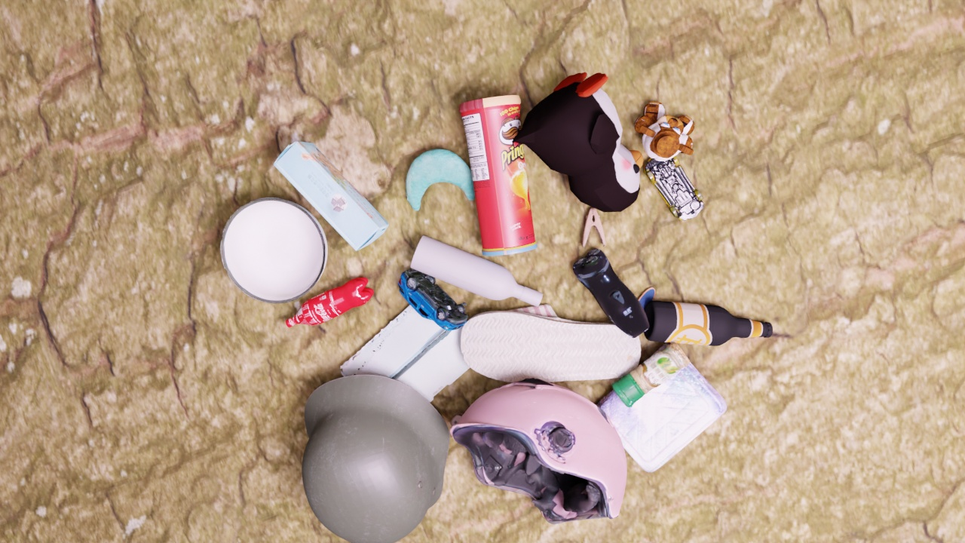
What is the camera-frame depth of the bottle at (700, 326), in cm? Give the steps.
Edge pixels: (647, 320), (772, 328)
Physical size across the view ≈ 18.1 cm
Size in pixels = sqrt((772 - 647)^2 + (328 - 320)^2) = 125 px
Focal length ≈ 690 px
Depth = focal length * physical size / size in pixels = 690 * 18.1 / 125 = 99.9 cm
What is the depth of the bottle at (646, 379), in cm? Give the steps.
Edge pixels: (618, 398), (683, 351)
Physical size across the view ≈ 11.3 cm
Size in pixels = sqrt((683 - 618)^2 + (398 - 351)^2) = 80 px
Depth = focal length * physical size / size in pixels = 690 * 11.3 / 80 = 97.5 cm
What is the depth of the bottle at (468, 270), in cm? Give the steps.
Edge pixels: (414, 250), (541, 301)
Physical size across the view ≈ 20.1 cm
Size in pixels = sqrt((541 - 414)^2 + (301 - 250)^2) = 137 px
Depth = focal length * physical size / size in pixels = 690 * 20.1 / 137 = 101.2 cm
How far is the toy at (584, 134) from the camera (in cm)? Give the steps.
Edge pixels: (532, 107), (636, 200)
Physical size across the view ≈ 18.9 cm
Size in pixels = sqrt((636 - 532)^2 + (200 - 107)^2) = 140 px
Depth = focal length * physical size / size in pixels = 690 * 18.9 / 140 = 93.1 cm
